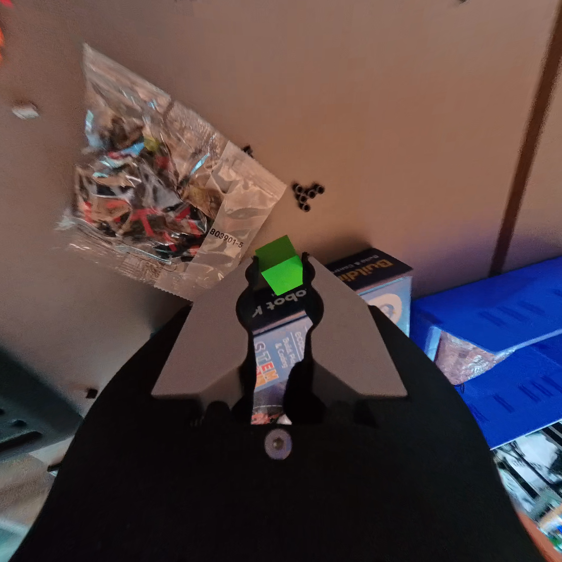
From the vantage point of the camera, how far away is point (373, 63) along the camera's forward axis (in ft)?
0.55

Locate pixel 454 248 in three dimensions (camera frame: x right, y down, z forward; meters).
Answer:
(0.198, -0.037, 0.269)

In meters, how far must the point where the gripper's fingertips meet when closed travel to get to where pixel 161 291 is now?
0.12

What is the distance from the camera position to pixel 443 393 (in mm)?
64

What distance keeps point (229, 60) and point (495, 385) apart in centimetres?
52.6

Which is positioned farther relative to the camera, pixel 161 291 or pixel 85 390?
pixel 85 390

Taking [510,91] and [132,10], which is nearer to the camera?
[132,10]

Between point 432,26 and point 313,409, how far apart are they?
30.1cm

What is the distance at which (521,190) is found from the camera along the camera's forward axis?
0.833 ft

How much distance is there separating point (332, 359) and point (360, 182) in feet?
0.59

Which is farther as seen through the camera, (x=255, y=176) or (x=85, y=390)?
(x=85, y=390)

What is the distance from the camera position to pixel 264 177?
180 mm

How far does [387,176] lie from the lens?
209 millimetres

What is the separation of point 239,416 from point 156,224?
180 mm

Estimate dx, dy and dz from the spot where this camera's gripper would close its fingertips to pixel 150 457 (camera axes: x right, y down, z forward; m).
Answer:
(-0.027, 0.050, -0.105)

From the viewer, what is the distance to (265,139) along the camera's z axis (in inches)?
6.80

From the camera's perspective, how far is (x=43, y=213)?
0.16m

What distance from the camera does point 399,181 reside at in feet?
0.70

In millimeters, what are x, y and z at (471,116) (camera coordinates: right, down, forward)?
(163, -141, 202)

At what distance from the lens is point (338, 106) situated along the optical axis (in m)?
0.17

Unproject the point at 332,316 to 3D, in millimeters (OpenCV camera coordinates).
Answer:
(19, 13, 89)

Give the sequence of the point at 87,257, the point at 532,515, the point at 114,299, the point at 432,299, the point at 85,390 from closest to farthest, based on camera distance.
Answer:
the point at 87,257 < the point at 114,299 < the point at 85,390 < the point at 432,299 < the point at 532,515

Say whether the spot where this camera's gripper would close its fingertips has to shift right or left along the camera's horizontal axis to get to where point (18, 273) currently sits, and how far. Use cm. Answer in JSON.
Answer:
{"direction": "left", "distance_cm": 19.4}

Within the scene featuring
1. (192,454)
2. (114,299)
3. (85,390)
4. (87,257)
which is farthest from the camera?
(85,390)

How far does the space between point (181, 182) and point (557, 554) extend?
0.27 meters

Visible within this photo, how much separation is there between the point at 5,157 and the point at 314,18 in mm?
209

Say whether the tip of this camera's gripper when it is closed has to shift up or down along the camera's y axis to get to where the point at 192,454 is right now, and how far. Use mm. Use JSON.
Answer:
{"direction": "down", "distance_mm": 50}
